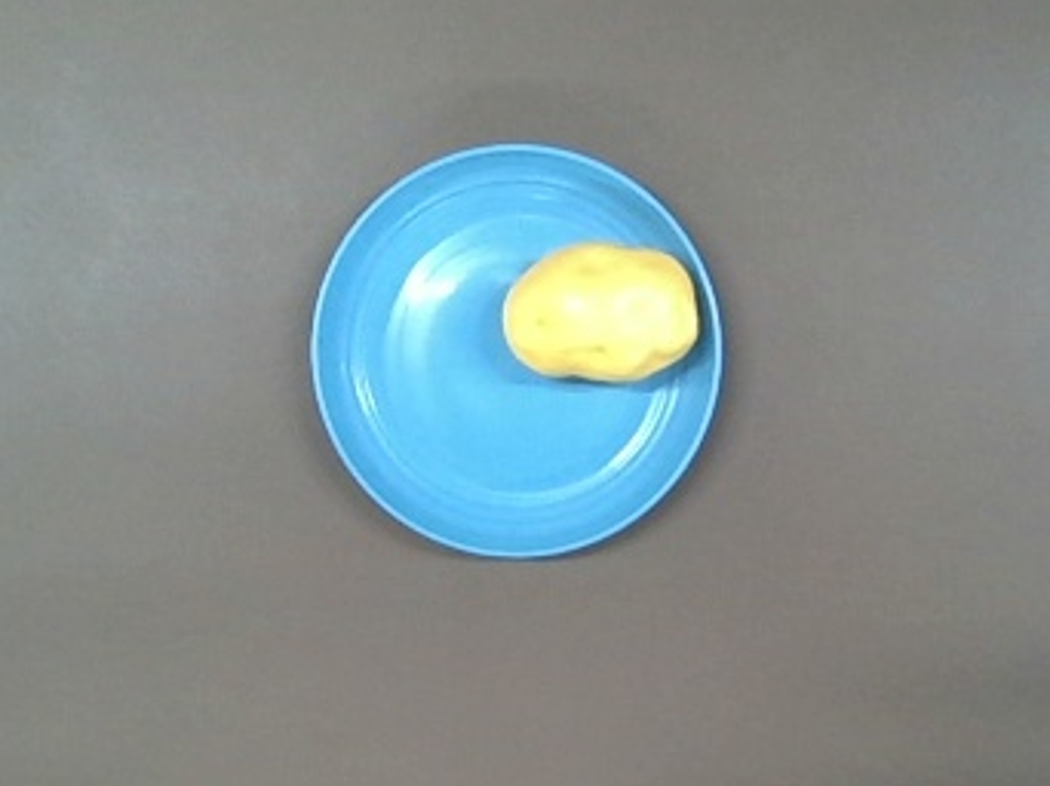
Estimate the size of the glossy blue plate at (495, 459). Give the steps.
True size ≈ 19.8 cm
Opposite edges: (515, 145), (515, 557)
Size in pixels = 557 - 145 = 412 px
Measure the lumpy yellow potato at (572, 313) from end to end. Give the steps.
True size ≈ 8.8 cm
Opposite edges: (505, 313), (695, 313)
Size in pixels = 695 - 505 = 190 px
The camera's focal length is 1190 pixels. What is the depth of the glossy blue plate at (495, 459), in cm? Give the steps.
Distance from the camera = focal length × true size / size in pixels = 1190 × 19.8 / 412 = 57.2 cm
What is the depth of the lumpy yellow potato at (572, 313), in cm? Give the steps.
Distance from the camera = focal length × true size / size in pixels = 1190 × 8.8 / 190 = 55.1 cm
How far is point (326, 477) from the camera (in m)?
0.605
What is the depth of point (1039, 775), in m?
0.606
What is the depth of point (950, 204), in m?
0.583
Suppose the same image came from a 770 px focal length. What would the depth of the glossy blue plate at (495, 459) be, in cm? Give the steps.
Distance from the camera = focal length × true size / size in pixels = 770 × 19.8 / 412 = 37.0 cm
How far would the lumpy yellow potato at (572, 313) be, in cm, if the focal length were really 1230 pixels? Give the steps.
Distance from the camera = focal length × true size / size in pixels = 1230 × 8.8 / 190 = 57.0 cm
